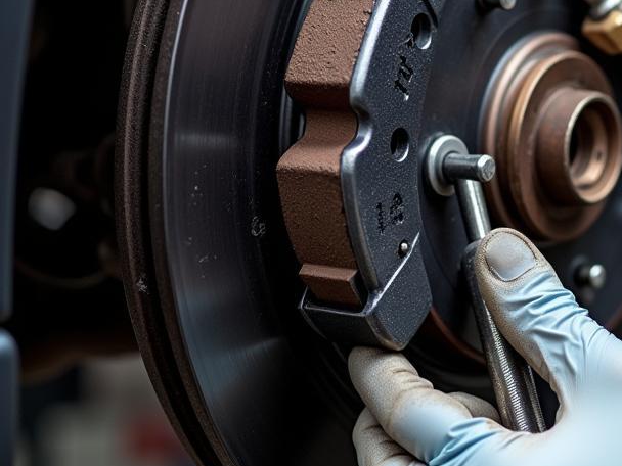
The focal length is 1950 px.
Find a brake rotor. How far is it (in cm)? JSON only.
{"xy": [250, 121], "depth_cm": 58.7}
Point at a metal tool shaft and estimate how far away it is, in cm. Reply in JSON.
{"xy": [491, 338], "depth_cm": 61.0}
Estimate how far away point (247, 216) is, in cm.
58.7
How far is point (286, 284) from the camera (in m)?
0.598
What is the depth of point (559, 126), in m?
0.636
